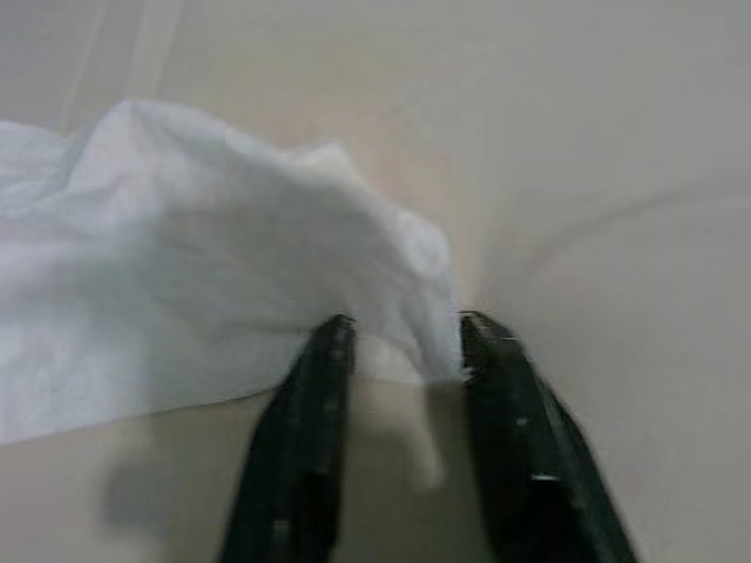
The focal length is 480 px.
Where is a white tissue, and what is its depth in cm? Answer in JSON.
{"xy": [176, 316], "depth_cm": 10.8}
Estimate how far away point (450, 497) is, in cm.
9.1
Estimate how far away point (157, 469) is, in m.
0.098
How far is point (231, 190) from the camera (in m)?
0.102
